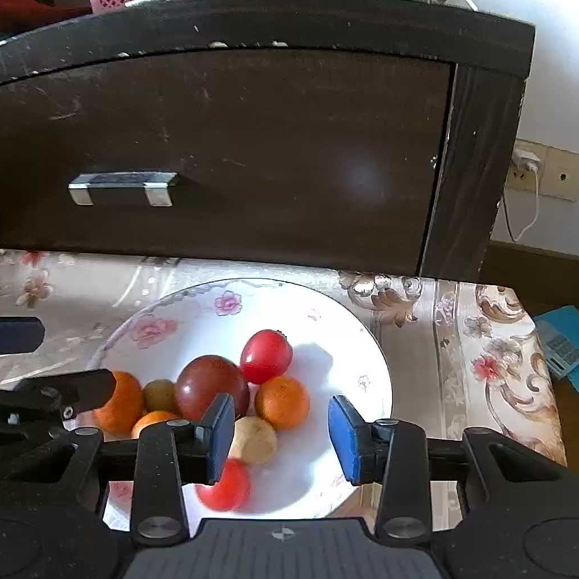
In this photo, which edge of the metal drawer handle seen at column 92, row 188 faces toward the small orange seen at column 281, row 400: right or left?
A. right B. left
A

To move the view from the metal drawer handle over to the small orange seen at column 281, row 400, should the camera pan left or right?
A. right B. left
A

